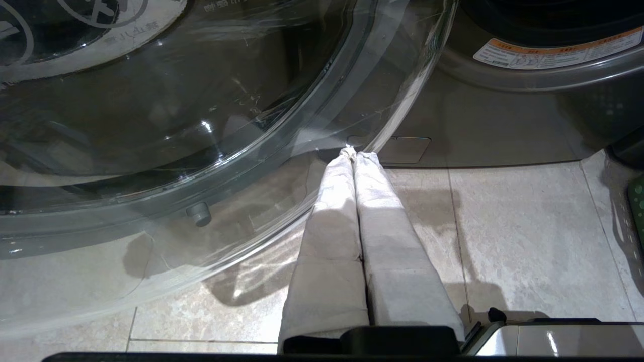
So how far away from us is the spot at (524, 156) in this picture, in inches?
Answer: roughly 29.8 in
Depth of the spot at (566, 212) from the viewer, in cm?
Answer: roughly 76.1 cm
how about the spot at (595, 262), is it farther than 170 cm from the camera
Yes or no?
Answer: no
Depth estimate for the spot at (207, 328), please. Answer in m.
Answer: roughly 0.664 m
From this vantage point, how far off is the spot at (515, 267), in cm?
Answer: roughly 70.9 cm
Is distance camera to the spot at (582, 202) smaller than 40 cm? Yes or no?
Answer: no
